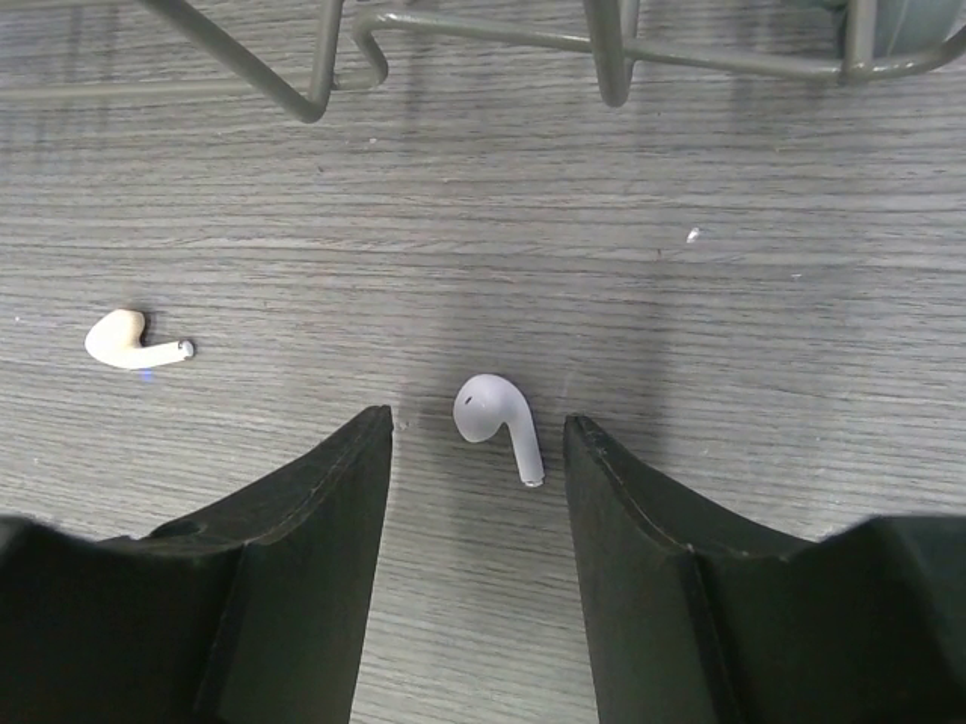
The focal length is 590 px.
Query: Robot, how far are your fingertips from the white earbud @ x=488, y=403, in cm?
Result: The gap is 1.1 cm.
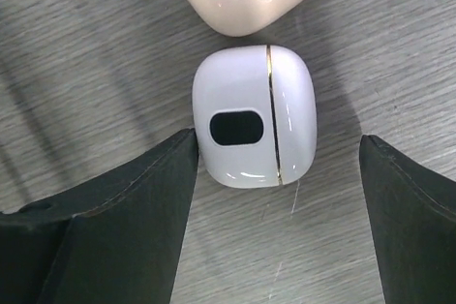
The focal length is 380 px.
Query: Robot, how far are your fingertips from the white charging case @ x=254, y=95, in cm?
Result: The gap is 2.8 cm.
